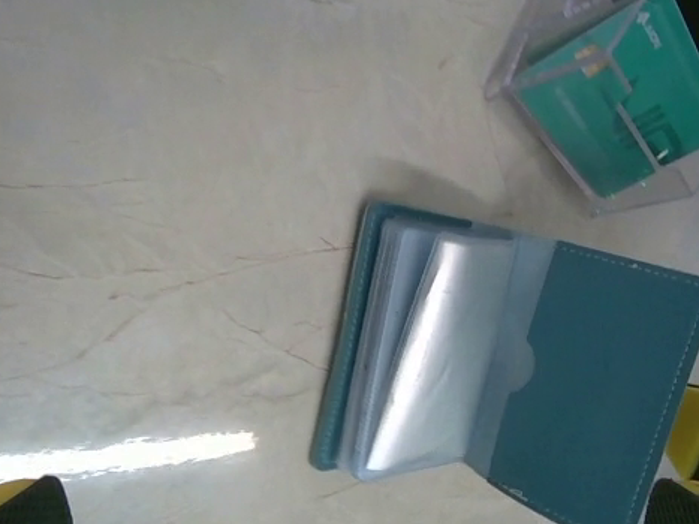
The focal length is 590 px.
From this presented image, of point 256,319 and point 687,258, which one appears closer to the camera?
point 256,319

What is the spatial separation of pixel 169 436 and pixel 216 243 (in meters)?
0.063

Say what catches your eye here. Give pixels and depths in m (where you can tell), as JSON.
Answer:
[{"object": "credit cards", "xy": [623, 86], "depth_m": 0.235}, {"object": "clear tray", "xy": [526, 71]}, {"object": "card holder", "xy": [585, 407], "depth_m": 0.212}]

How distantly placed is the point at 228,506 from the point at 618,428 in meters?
0.141

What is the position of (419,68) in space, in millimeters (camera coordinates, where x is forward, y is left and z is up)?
(217, -26, 70)

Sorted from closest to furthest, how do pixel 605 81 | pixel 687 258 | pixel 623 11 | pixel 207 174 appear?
pixel 207 174 < pixel 623 11 < pixel 605 81 < pixel 687 258

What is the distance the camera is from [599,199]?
0.296m

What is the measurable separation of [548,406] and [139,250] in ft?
0.515

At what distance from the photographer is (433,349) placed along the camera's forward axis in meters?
0.212

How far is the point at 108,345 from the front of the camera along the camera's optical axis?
16.6cm

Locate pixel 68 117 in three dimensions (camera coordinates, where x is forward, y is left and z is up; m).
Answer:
(0.150, 0.072, 0.037)

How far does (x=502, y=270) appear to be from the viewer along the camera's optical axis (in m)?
0.226

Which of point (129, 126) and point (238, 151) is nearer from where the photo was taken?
point (129, 126)

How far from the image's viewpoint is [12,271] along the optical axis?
0.149 m

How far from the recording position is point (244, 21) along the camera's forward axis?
0.571ft

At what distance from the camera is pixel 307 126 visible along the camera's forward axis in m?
0.193

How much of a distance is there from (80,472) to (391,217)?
0.128 meters

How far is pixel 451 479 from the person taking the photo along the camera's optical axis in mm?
275
